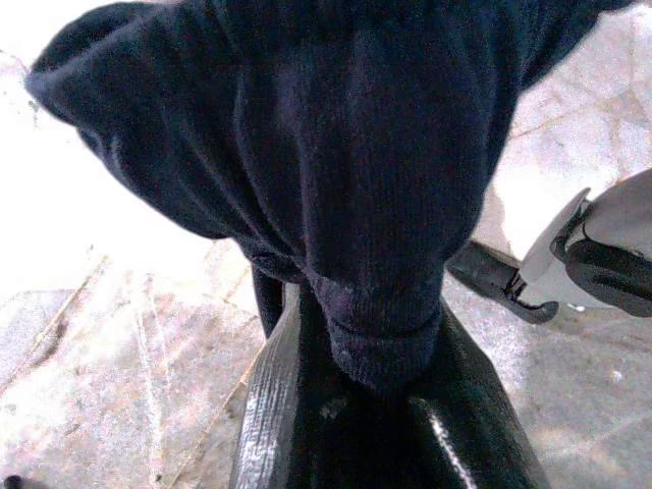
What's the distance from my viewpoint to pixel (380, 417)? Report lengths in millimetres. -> 62 mm, roughly.
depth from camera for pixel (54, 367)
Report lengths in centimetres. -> About 65.6 cm.
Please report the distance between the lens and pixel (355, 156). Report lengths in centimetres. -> Somewhere near 5.5 cm.
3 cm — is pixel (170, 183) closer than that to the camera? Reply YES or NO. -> NO
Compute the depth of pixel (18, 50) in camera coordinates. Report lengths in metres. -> 0.766 m, roughly.
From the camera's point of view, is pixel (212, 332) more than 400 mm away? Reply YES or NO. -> YES
